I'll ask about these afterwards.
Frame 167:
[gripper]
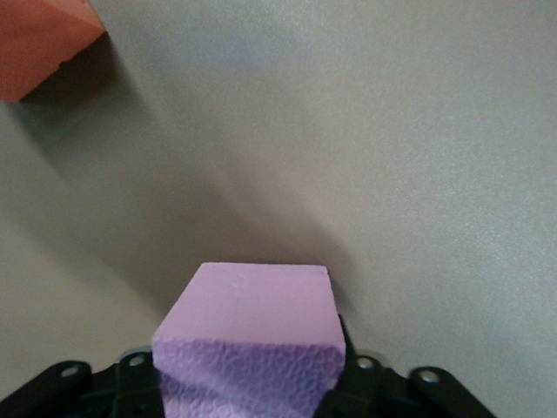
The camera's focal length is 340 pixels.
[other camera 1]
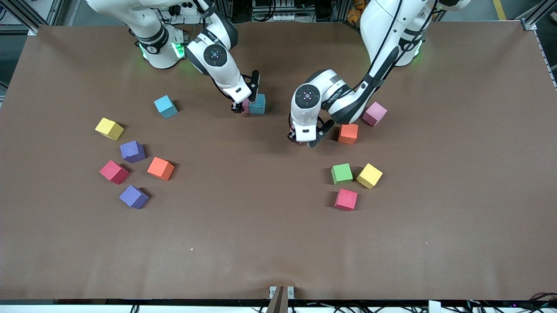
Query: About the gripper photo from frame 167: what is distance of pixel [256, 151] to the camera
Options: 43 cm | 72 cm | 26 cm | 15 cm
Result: 15 cm
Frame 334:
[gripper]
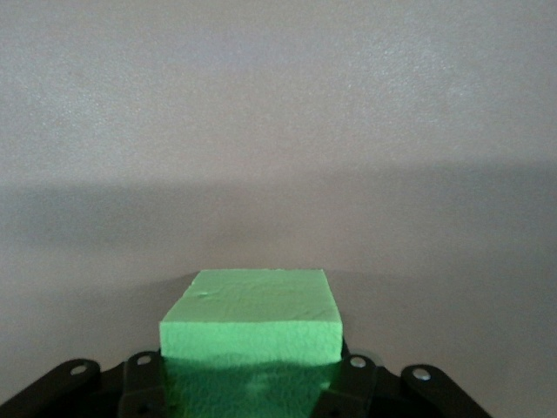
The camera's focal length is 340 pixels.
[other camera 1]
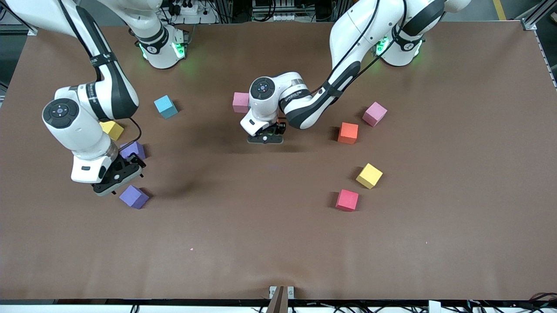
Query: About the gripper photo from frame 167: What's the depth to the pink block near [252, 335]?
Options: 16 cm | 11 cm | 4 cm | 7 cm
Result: 11 cm
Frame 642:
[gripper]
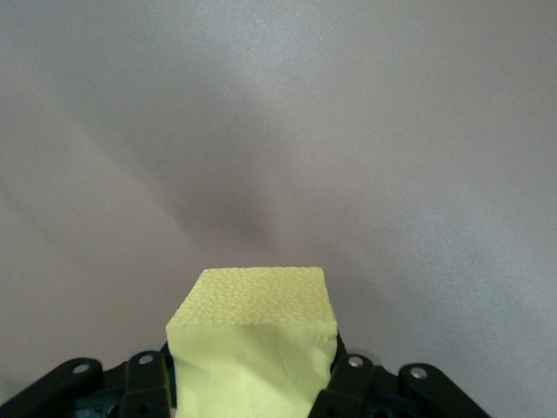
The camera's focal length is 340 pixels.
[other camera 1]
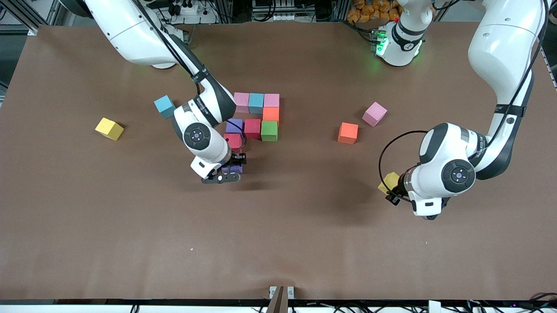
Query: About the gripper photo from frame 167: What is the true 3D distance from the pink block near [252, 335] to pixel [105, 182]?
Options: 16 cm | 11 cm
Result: 11 cm
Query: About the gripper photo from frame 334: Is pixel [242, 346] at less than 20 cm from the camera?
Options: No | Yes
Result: Yes
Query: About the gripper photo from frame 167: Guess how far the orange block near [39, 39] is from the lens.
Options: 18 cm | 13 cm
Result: 13 cm
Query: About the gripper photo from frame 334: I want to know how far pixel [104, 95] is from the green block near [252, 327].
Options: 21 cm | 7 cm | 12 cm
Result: 12 cm
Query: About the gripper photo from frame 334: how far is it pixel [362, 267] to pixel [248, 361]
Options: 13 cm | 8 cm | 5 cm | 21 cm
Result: 8 cm
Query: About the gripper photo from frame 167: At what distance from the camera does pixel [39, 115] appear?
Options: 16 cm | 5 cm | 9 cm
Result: 16 cm
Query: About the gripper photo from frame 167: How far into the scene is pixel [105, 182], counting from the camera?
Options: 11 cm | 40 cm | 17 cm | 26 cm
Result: 17 cm
